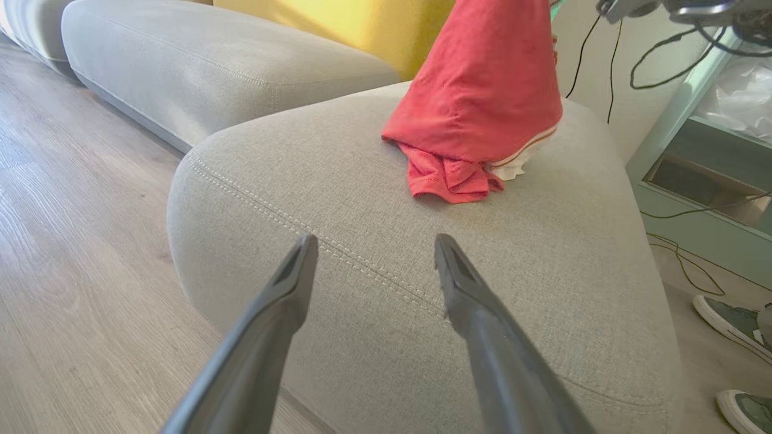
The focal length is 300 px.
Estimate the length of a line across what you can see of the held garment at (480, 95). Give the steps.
Real size ≈ 14.4 cm
Edge pixels: (423, 63), (551, 135)
Size in the image = √((551 − 423)² + (135 − 63)²) = 147 px
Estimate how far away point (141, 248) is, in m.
0.594
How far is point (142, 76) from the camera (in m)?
0.755
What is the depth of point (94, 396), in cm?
38.2
